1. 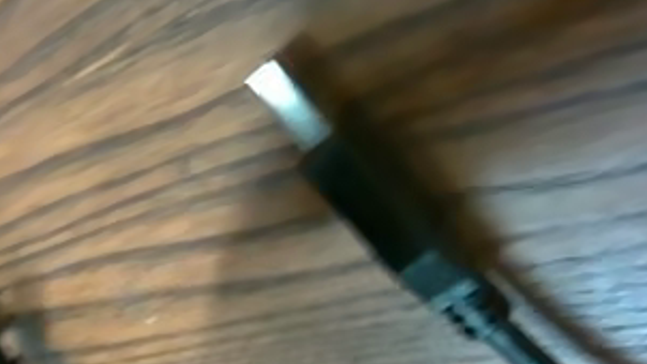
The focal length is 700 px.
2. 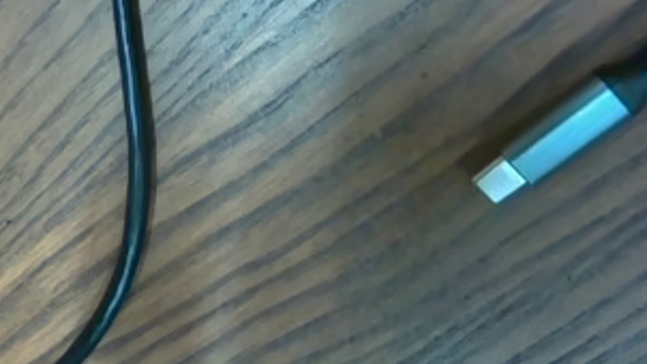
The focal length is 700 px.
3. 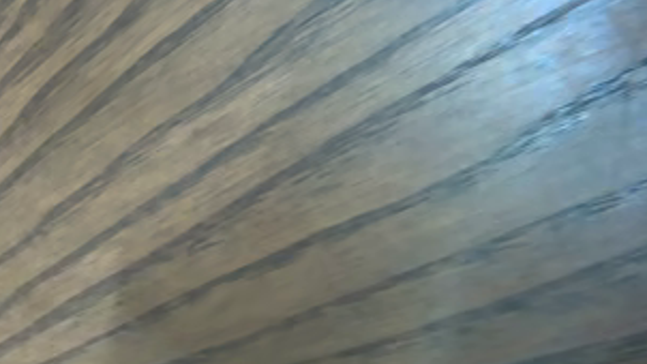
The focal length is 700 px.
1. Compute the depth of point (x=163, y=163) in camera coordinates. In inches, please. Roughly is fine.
5 inches
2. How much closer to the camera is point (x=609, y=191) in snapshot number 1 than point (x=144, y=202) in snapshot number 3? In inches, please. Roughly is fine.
1 inch
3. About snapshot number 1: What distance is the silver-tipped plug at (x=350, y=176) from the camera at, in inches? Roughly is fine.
4 inches
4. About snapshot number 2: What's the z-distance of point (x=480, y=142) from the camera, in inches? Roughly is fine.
6 inches
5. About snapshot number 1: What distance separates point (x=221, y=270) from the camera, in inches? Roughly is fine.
5 inches
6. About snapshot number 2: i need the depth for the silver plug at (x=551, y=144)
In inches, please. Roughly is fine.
5 inches
